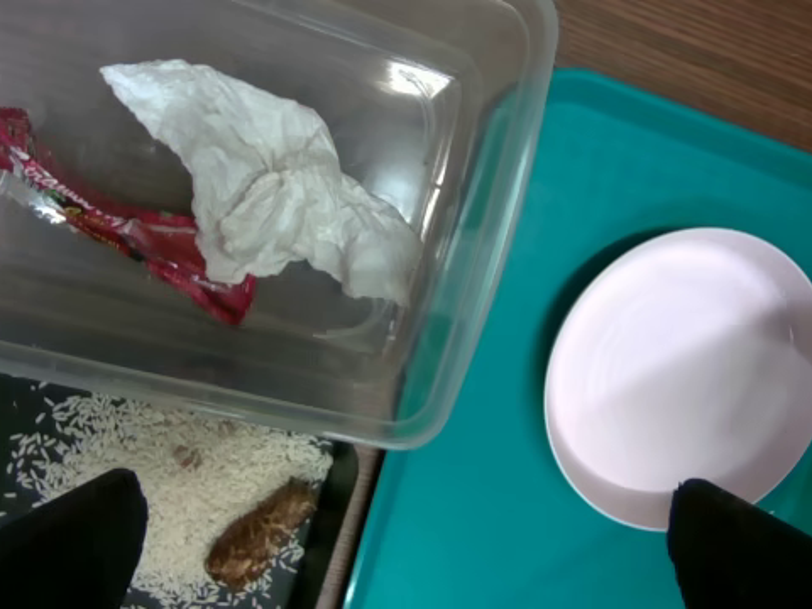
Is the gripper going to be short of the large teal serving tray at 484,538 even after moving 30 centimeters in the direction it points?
no
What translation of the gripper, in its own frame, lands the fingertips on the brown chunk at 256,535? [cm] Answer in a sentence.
Move the gripper 8.4 centimeters to the left, 17.5 centimeters down and 14.5 centimeters forward.
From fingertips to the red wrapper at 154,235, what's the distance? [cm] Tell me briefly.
That's about 20.9 centimeters.
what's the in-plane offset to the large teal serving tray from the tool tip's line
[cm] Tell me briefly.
Go 4.8 centimeters to the right and 21.2 centimeters down.
